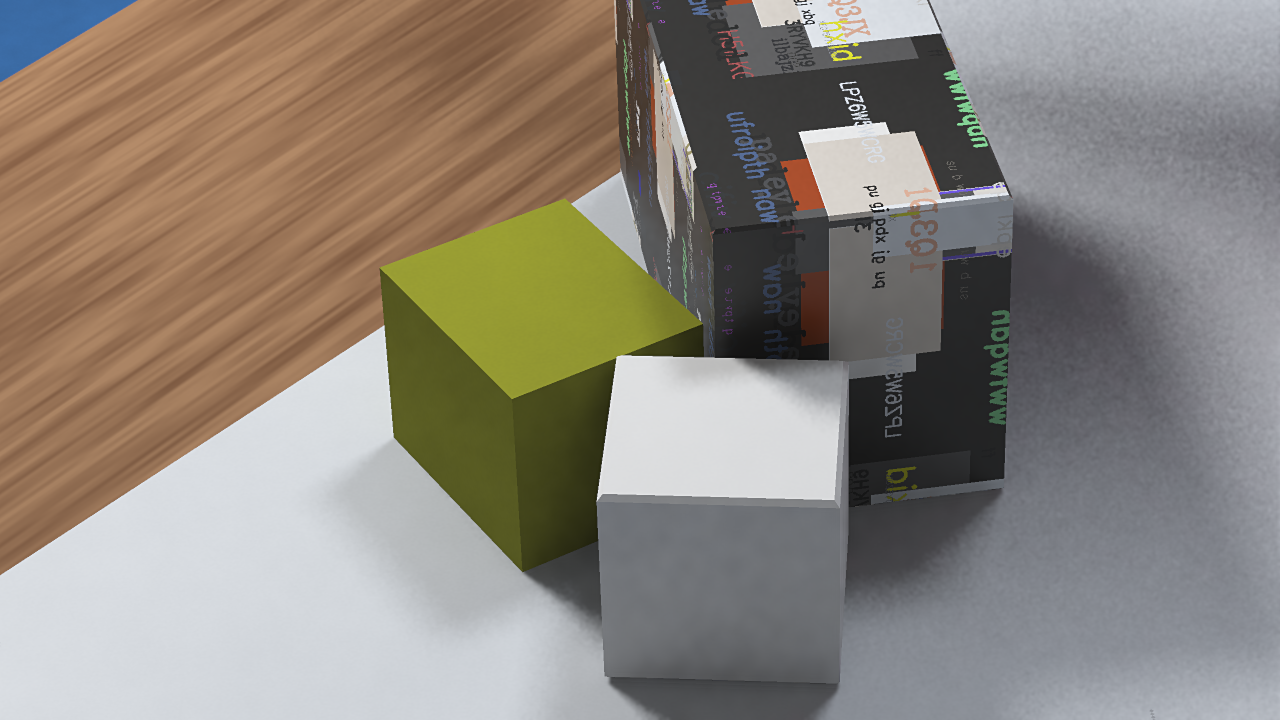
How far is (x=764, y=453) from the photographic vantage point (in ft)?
2.609

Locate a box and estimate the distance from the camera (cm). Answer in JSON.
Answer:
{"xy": [830, 215], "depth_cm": 81.1}

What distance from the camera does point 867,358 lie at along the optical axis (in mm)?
833

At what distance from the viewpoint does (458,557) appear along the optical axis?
0.847 meters

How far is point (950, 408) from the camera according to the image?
84.4 cm

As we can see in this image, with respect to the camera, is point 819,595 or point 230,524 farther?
point 230,524

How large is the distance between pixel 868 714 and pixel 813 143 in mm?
121

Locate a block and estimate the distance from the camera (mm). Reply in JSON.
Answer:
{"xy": [521, 369], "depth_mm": 823}

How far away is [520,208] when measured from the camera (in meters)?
0.956

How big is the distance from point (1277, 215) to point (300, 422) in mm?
238

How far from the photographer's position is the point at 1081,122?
975 mm

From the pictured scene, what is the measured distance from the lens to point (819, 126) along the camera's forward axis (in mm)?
837

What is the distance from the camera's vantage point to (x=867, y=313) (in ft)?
2.709

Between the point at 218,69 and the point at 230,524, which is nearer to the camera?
the point at 230,524

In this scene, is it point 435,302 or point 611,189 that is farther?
point 611,189

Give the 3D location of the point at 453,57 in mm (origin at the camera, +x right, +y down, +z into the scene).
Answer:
(-47, -77, 1011)

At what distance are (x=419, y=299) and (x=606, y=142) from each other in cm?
14.5

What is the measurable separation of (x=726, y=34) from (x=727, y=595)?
5.39 inches

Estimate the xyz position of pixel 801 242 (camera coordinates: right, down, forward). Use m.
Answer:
(0.033, -0.024, 0.812)
